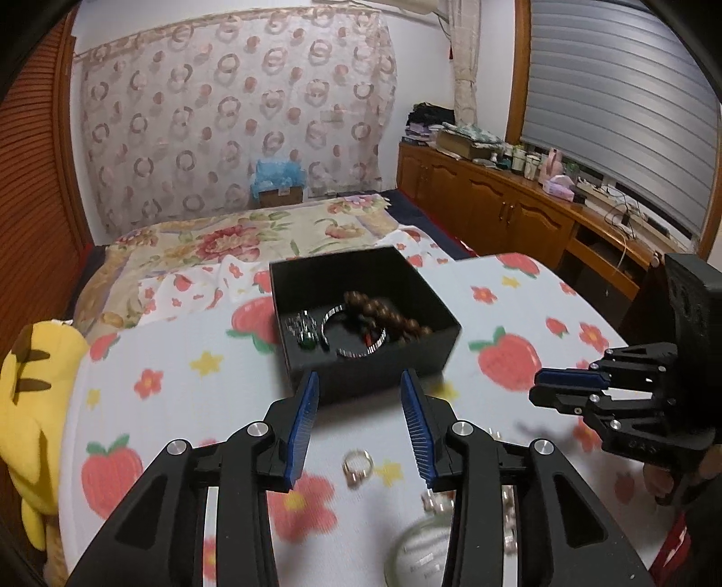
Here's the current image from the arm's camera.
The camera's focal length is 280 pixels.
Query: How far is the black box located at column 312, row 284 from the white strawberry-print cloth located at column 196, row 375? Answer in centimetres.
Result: Approximately 14.3 centimetres.
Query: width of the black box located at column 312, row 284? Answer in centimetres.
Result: It measures about 15.1 centimetres.
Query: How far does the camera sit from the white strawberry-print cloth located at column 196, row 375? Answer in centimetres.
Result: Its depth is about 21.3 centimetres.
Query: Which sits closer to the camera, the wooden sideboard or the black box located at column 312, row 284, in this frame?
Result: The black box is nearer the lens.
